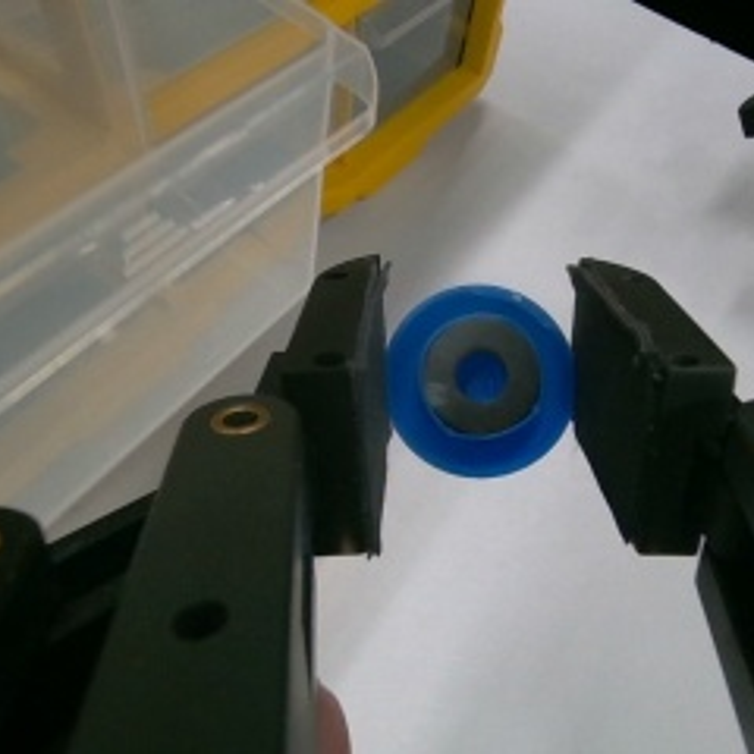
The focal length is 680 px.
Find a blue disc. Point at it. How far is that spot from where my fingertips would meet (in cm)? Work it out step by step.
Where the fingertips would meet: at (469, 347), depth ~ 10.8 cm
Blue disc: at (479, 413), depth ~ 11.5 cm
Forward = object depth - fingertip depth = 11.5 - 10.8 = 0.7 cm
Right of the fingertips ~ 0.2 cm
Down from the fingertips ~ 1.1 cm
Straight-line distance = sqrt(forward**2 + right**2 + down**2) = sqrt(0.7**2 + 0.2**2 + 1.1**2) = 1.3 cm
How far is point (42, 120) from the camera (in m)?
0.199
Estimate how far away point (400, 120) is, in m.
0.386
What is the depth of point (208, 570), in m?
0.058
